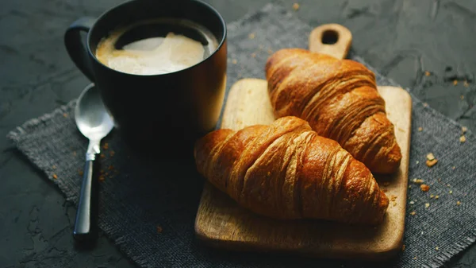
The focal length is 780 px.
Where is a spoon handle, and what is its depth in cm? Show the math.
Position in the image: (88, 202)
Edges: (83, 239), (94, 155)
Span in the image = √((94 − 83)² + (239 − 155)²) = 85 px
Physical span ≈ 5.6 cm
Depth = focal length × physical span ÷ span in the image = 780 × 5.6 ÷ 85 = 51.4 cm
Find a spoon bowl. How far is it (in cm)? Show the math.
Position in the image: (92, 114)
Edges: (86, 87), (98, 138)
Span in the image = √((98 − 86)² + (138 − 87)²) = 52 px
Physical span ≈ 3.9 cm
Depth = focal length × physical span ÷ span in the image = 780 × 3.9 ÷ 52 = 58.5 cm
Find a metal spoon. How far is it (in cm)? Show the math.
Position in the image: (94, 131)
Edges: (84, 239), (94, 85)
Span in the image = √((94 − 84)² + (239 − 85)²) = 154 px
Physical span ≈ 11.3 cm
Depth = focal length × physical span ÷ span in the image = 780 × 11.3 ÷ 154 = 57.2 cm
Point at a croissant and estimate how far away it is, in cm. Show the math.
Position in the image: (289, 173)
Edges: (196, 146), (388, 202)
Span in the image = √((388 − 196)² + (202 − 146)²) = 200 px
Physical span ≈ 12.6 cm
Depth = focal length × physical span ÷ span in the image = 780 × 12.6 ÷ 200 = 49.1 cm
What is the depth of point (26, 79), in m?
0.635
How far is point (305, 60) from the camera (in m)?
0.551
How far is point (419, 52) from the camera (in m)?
0.635
